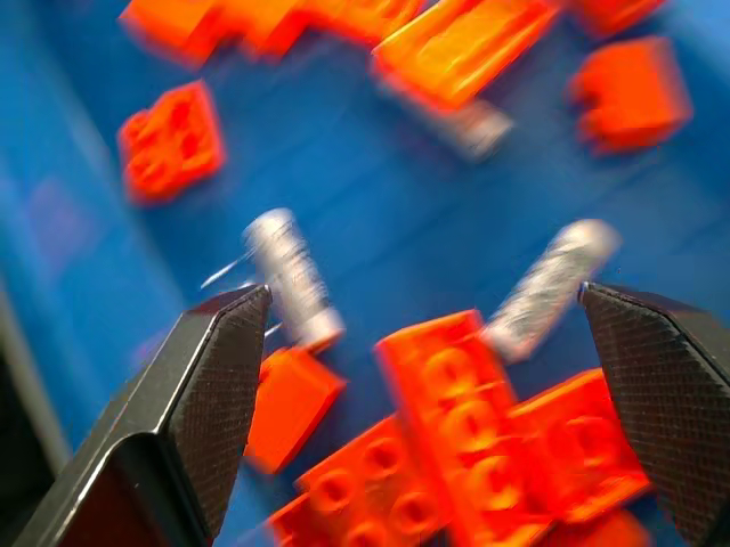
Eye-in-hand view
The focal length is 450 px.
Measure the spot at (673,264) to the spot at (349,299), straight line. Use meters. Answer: approx 0.103 meters
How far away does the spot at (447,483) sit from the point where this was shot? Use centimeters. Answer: Its depth is about 11.4 centimeters.
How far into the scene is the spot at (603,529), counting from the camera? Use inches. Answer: Roughly 4.4 inches.
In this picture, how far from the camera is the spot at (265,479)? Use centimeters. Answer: Close to 13.7 centimeters.
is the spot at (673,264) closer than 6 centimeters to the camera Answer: nope
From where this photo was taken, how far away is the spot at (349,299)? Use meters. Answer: The camera is 0.150 meters from the spot at (349,299).
